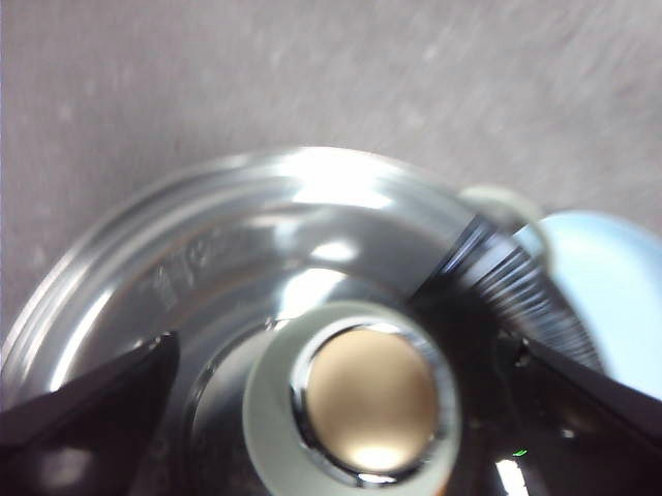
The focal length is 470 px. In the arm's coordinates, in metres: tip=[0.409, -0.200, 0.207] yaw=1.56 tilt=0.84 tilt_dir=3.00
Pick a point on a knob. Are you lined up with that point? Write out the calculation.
Knob: at (357, 397)
Where the gripper would land if lowered vertically: (335, 350)
Error right in the image: about 0.006 m
Error up in the image: about -0.014 m
Image right, in the arm's axes = (cos(yaw), sin(yaw)) = (cos(1.56), sin(1.56)) = (0.011, 1.000)
Image up, in the arm's axes = (-sin(yaw), cos(yaw)) = (-1.000, 0.011)
Move = error right * image right + error up * image up = 0.006 * (0.011, 1.000) + (-0.014) * (-1.000, 0.011) = (0.014, 0.006) m
Target = tip + move = (0.409, -0.200) + (0.014, 0.006) = (0.423, -0.194) m
Distance to move = sqrt(0.014^2 + 0.006^2) = 0.015 m
Lined up (within 0.02 m)? 0.015 < 0.02, so yes
